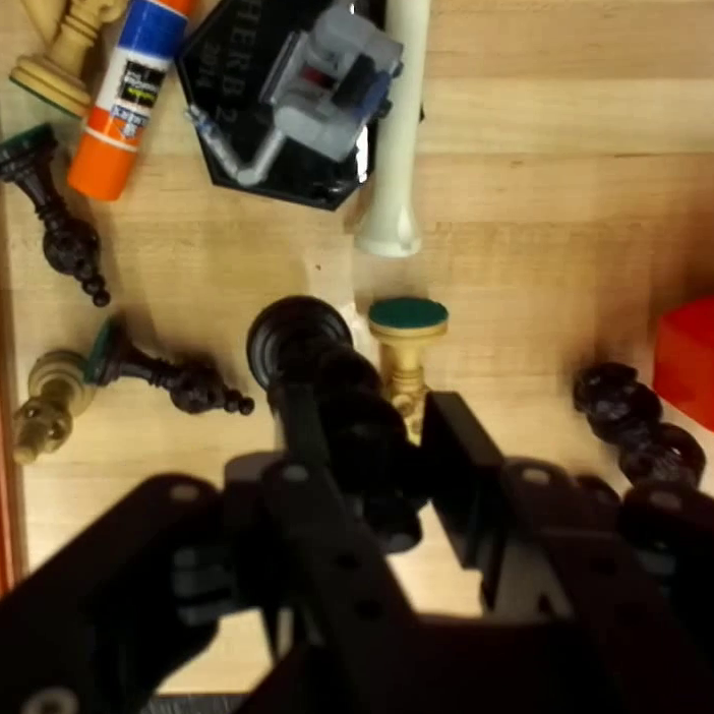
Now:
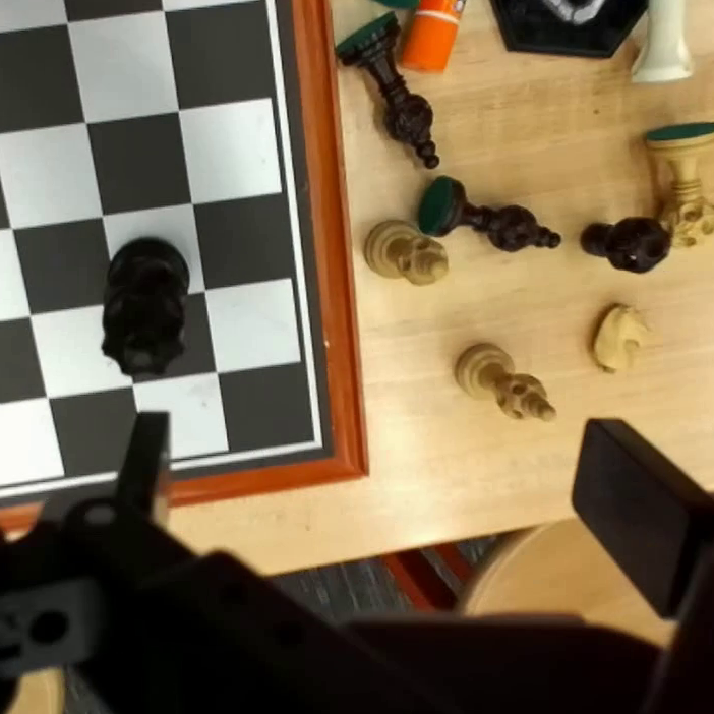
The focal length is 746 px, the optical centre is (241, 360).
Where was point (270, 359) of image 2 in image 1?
out of view
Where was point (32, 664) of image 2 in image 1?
on the gripper
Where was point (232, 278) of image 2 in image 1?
out of view
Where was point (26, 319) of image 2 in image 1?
out of view
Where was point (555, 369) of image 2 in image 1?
hidden
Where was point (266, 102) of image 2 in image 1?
out of view
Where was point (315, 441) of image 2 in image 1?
out of view
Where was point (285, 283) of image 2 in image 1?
out of view
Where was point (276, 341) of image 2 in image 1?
out of view
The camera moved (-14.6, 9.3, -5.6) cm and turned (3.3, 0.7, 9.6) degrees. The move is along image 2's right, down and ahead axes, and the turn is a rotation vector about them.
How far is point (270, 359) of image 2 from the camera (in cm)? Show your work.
Match in image 1: out of view, so can't triangulate
Estimated depth ≈ 35.0 cm
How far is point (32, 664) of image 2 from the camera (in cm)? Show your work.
Match in image 1: it moves with the camera, so can't triangulate
Estimated depth ≈ 11.2 cm
